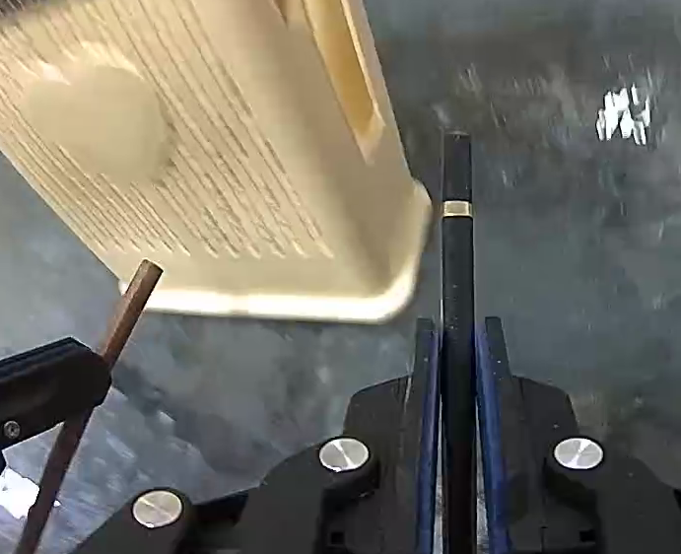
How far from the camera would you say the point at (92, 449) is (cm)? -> 22.2
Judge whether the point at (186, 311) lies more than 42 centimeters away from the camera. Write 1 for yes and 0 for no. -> 0
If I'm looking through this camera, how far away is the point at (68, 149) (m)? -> 0.179
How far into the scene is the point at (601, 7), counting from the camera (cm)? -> 28.5
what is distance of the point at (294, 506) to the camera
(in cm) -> 7.5
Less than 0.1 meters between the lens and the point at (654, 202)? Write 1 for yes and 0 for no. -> 0
